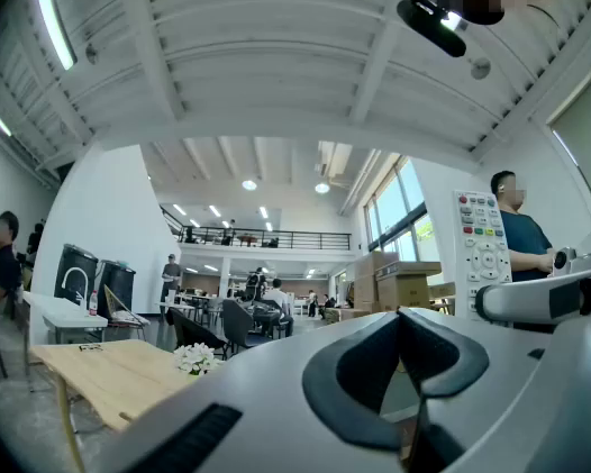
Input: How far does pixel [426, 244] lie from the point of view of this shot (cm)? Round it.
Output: roughly 302 centimeters
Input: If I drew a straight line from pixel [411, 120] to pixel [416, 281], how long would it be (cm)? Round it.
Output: roughly 182 centimeters
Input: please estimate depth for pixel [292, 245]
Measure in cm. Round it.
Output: roughly 679 centimeters
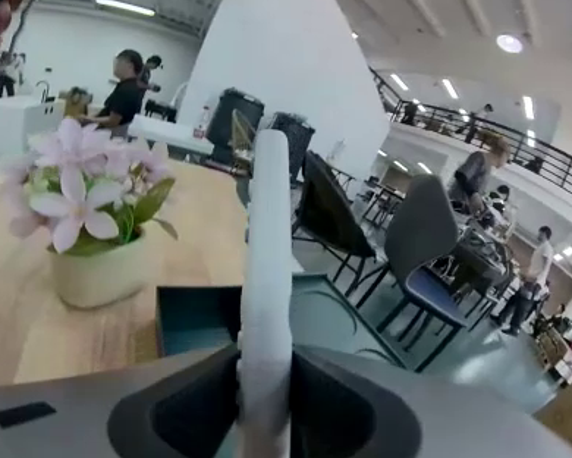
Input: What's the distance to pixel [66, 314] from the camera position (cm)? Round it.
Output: roughly 17 centimeters
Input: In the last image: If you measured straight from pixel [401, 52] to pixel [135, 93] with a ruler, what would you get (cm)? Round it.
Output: roughly 748 centimeters
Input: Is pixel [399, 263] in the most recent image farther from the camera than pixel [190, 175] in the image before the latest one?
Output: no
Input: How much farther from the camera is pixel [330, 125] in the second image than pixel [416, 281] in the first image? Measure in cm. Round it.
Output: 214 centimeters
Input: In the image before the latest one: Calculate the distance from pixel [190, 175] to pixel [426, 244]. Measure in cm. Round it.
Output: roughly 909 centimeters
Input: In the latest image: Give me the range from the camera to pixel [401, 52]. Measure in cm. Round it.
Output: roughly 537 centimeters
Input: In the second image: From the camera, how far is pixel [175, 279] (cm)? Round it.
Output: roughly 31 centimeters
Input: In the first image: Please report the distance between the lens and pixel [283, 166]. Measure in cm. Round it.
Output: roughly 673 centimeters
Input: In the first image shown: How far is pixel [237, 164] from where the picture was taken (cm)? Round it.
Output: roughly 680 centimeters
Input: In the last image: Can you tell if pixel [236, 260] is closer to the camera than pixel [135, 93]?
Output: yes
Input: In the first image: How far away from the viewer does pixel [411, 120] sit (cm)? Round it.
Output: roughly 134 centimeters
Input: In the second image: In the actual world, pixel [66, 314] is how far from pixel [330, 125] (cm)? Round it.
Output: roughly 419 centimeters
